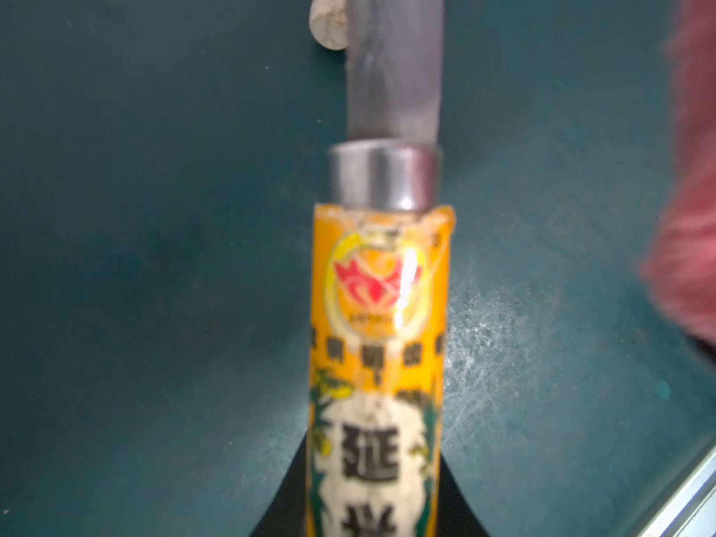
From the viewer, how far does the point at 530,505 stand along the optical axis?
0.176 metres

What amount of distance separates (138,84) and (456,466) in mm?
251

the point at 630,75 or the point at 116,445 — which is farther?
the point at 630,75

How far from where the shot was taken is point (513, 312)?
0.581 ft

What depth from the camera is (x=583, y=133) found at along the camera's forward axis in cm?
18.5

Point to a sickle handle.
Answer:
[378, 325]

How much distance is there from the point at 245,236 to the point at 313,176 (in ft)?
0.150

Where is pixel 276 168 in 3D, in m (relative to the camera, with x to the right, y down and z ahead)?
(-0.042, -0.049, 0.158)

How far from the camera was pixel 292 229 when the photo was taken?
0.159 meters

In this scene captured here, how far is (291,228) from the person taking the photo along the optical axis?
0.520 feet

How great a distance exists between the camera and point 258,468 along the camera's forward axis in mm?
156

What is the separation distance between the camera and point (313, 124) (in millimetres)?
161

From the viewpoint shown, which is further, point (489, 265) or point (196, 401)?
point (489, 265)

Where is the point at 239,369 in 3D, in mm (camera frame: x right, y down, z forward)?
(-60, 48, 155)

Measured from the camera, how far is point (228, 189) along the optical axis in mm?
155

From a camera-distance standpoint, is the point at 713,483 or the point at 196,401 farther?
the point at 713,483

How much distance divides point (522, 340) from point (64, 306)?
0.238 meters
